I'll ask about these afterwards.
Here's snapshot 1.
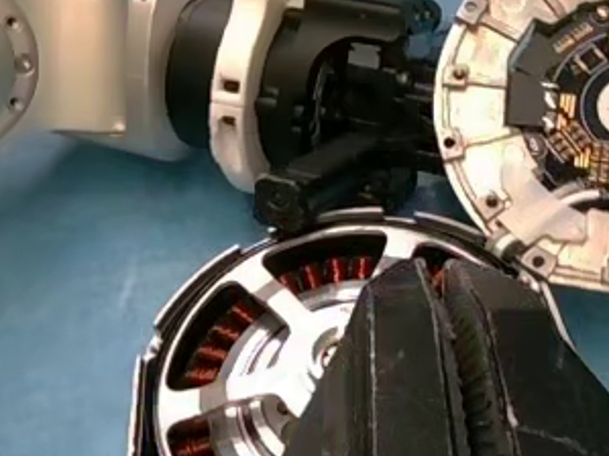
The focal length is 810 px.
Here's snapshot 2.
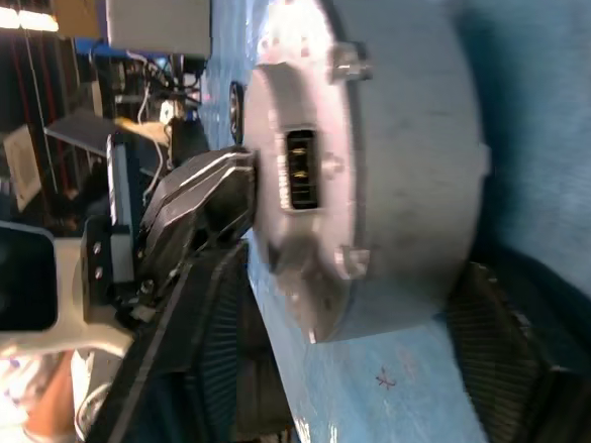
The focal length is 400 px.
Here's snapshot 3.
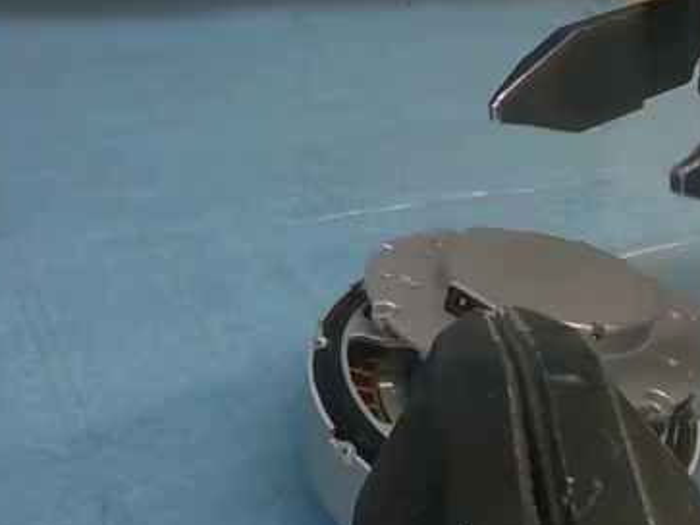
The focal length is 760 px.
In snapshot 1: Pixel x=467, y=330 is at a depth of 8.0 centimetres.
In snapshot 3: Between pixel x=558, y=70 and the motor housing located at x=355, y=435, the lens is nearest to the motor housing located at x=355, y=435.
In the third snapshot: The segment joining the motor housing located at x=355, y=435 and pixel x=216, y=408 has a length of 6.2 centimetres.
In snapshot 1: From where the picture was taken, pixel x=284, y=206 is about 18.0 centimetres away.
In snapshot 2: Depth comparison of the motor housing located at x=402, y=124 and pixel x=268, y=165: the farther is pixel x=268, y=165.
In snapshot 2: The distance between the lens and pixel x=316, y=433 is 20.8 centimetres.
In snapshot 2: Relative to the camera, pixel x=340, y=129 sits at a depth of 7.1 centimetres.
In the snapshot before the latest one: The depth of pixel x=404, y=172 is 7.1 centimetres.
